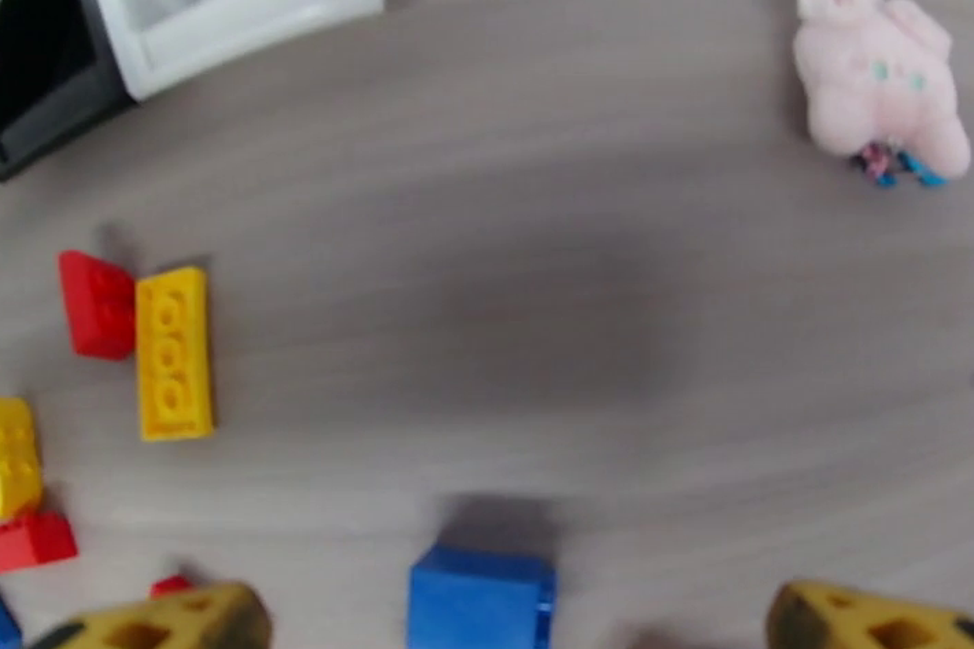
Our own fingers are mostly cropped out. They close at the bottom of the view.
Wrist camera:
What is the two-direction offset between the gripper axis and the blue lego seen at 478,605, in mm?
The alignment correction needed for the blue lego seen at 478,605 in gripper coordinates is 15 mm to the left and 50 mm down.
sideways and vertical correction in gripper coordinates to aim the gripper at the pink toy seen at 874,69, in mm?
The in-plane displacement from the gripper axis to the pink toy seen at 874,69 amounts to 121 mm to the right and 100 mm up.
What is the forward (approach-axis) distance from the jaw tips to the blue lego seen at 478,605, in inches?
About 1.6 in.
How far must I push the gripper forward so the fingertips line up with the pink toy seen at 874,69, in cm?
That'd be 12.2 cm.
